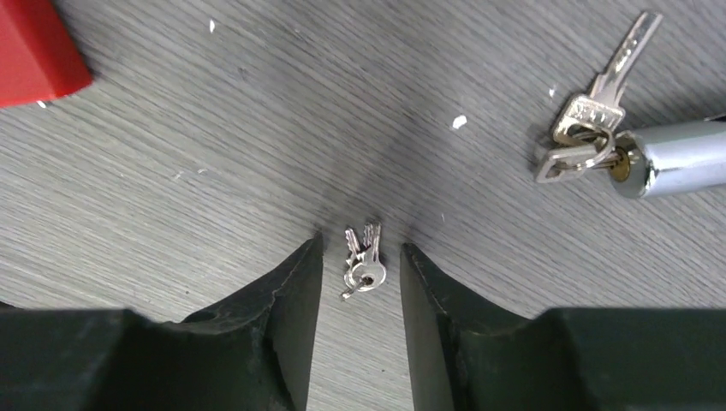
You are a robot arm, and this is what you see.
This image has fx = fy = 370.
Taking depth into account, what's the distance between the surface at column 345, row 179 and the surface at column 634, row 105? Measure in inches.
Roughly 3.8 in in a straight line.
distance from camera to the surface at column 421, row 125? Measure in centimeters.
Close to 12.2 cm.
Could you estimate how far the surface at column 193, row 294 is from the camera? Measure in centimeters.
Roughly 17.0 cm from the viewpoint.
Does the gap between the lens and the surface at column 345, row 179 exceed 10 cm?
Yes
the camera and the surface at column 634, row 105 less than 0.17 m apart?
Yes
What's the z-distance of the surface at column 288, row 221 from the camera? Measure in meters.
It's roughly 0.145 m from the lens.
